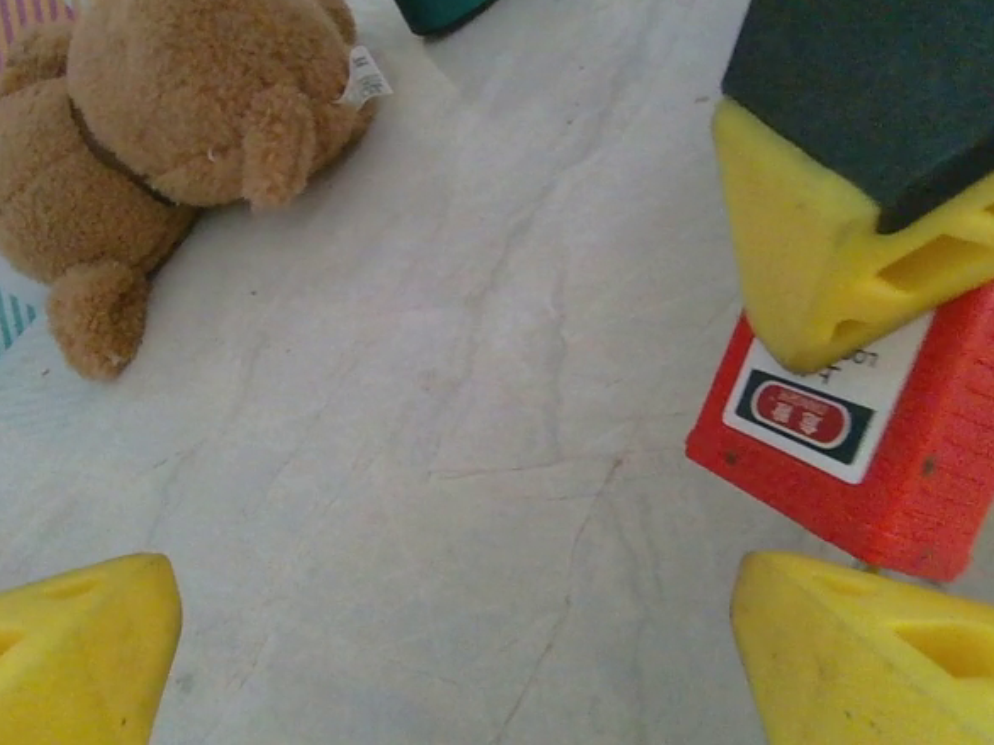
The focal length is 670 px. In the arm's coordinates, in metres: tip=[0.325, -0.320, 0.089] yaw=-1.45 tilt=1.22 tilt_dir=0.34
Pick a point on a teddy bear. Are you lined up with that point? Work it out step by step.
Teddy bear: pixel (170, 99)
Where the gripper would land if lowered straight down: (626, 693)
Offset right in the picture ≈ -0.129 m
Offset up in the picture ≈ 0.228 m
Picture right, in the arm's axes = (cos(yaw), sin(yaw)) = (cos(-1.45), sin(-1.45)) = (0.121, -0.993)
Picture up, in the arm's axes = (-sin(yaw), cos(yaw)) = (0.993, 0.121)
Move = offset right · picture right + offset up · picture up = -0.129 · (0.121, -0.993) + 0.228 · (0.993, 0.121) = (0.211, 0.156) m
New position = tip + move = (0.325, -0.320) + (0.211, 0.156) = (0.536, -0.164) m
Distance to move = √(0.211² + 0.156²) = 0.262 m
Lined up (within 0.02 m)? 0.262 ≥ 0.02, so no
